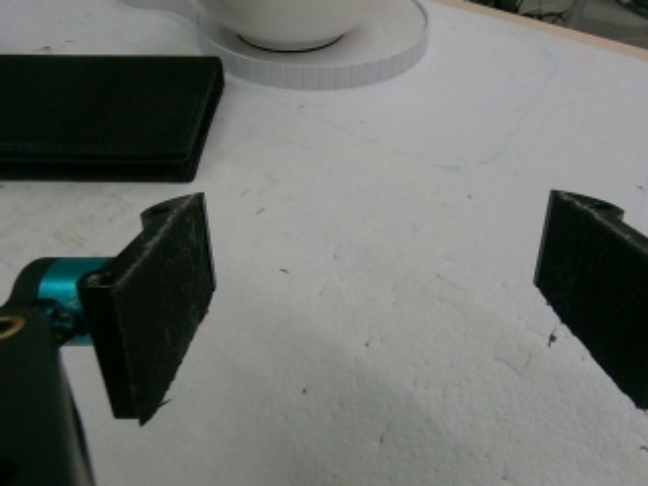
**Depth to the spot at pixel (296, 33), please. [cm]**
25.0 cm

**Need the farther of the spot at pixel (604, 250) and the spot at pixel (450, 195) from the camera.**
the spot at pixel (450, 195)

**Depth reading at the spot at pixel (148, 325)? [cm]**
7.9 cm

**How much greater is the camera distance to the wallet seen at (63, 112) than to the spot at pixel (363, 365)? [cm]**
7.1 cm

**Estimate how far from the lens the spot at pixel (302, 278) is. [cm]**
17.7 cm

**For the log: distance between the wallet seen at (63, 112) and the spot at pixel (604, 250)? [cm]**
24.1 cm

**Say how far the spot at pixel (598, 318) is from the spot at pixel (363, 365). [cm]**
8.3 cm

